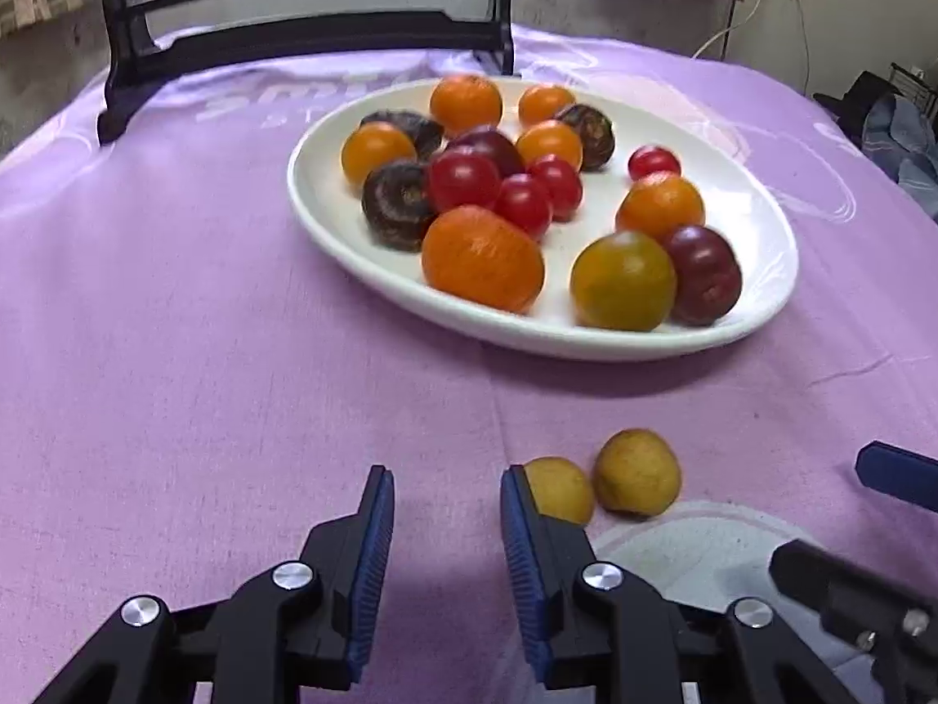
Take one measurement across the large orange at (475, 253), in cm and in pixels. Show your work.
Real span: about 4.3 cm
Edge pixels: (425, 237), (544, 277)
Apparent span = sqrt((544 - 425)^2 + (277 - 237)^2) = 126 px
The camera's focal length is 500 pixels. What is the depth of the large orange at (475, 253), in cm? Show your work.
Depth = focal length * real span / apparent span = 500 * 4.3 / 126 = 17.1 cm
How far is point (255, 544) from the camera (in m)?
0.135
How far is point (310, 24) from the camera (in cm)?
35.5
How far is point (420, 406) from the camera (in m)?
0.170
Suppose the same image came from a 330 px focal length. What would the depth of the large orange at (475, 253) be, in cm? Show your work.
Depth = focal length * real span / apparent span = 330 * 4.3 / 126 = 11.3 cm
